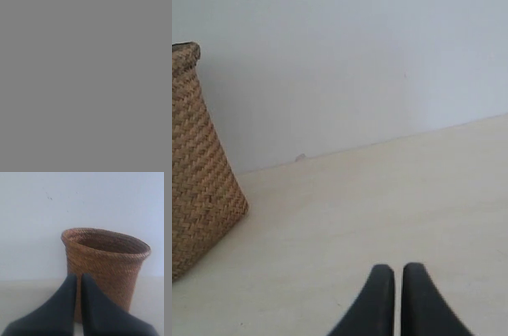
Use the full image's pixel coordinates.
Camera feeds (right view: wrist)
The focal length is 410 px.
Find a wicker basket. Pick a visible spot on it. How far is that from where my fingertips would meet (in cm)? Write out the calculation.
Where the fingertips would meet: at (397, 291), depth ≈ 12.0 cm
Wicker basket: at (176, 167), depth ≈ 47.2 cm
Ahead = object depth - fingertip depth = 47.2 - 12.0 = 35.2 cm
Right of the fingertips ≈ -25.3 cm
Down from the fingertips ≈ -5.0 cm
Straight-line distance = sqrt(ahead^2 + right^2 + down^2) = sqrt(35.2^2 + (-25.3)^2 + (-5.0)^2) = 43.6 cm
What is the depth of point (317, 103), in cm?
67.6
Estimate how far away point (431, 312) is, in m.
0.088
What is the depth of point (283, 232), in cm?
53.6
